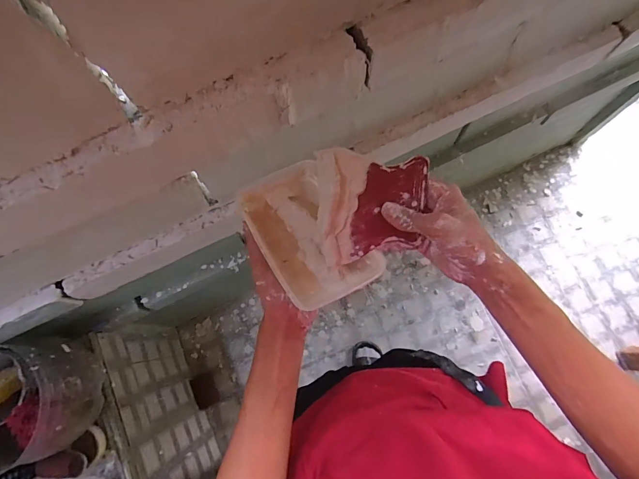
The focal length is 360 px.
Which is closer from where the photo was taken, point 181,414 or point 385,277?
point 181,414

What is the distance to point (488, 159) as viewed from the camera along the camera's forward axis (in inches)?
55.71

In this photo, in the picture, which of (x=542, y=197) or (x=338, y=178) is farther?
(x=542, y=197)

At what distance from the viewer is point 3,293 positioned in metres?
0.628

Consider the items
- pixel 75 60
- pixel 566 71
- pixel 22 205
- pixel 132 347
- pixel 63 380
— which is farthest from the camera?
pixel 132 347

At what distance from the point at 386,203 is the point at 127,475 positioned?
2.834ft

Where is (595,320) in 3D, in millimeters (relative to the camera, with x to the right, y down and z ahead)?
(1024, 302, 1374)

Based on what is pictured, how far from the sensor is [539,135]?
4.420 feet

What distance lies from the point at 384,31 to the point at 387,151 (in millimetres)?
294

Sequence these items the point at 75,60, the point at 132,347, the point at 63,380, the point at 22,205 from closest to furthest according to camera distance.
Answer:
the point at 75,60
the point at 22,205
the point at 63,380
the point at 132,347

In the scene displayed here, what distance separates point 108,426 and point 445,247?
86.5 centimetres

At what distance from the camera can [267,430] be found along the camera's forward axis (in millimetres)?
363

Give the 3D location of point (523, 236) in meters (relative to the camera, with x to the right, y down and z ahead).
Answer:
(0.797, -0.013, 1.435)

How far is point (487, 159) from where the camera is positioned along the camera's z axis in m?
1.414

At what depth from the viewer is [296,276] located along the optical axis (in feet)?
1.357

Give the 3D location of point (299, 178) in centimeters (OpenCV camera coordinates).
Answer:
(-2.5, -7.5, 44.6)

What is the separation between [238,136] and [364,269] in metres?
0.232

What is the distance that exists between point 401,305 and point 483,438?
1.083 m

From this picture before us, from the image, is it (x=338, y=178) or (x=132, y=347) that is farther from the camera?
(x=132, y=347)

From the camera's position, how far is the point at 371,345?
4.454 ft

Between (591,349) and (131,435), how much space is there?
94.6 cm

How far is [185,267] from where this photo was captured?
91.0cm

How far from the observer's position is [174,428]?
1057 mm
